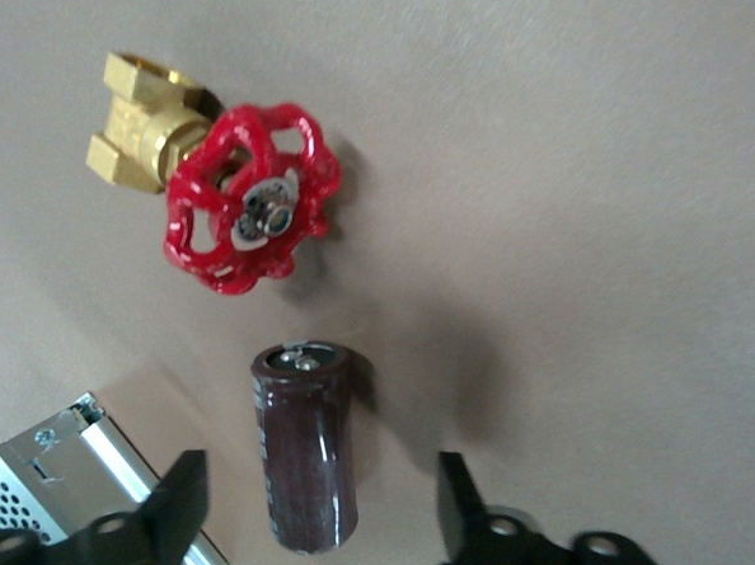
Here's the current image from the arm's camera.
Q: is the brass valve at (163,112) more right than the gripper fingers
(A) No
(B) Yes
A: (A) No
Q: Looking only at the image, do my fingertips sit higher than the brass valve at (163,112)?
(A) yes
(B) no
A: (B) no
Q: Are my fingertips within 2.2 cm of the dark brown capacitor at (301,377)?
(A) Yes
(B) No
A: (B) No
